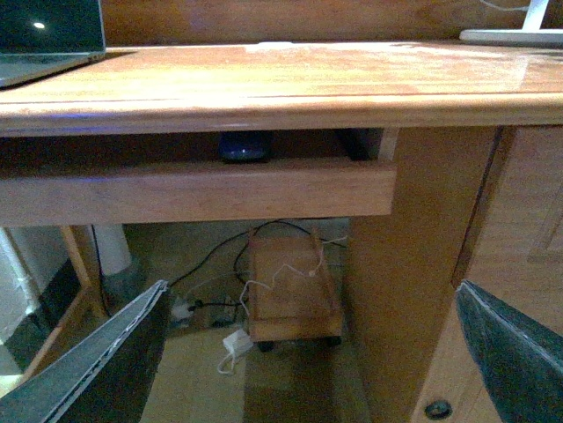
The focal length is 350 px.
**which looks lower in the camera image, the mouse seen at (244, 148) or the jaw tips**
the jaw tips

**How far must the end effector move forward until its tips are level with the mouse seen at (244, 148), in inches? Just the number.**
8.9

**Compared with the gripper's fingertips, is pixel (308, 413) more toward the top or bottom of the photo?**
bottom

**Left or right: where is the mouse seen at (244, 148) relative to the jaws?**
left

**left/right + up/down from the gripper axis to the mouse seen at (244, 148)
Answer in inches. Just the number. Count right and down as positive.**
(-1.7, 1.4)

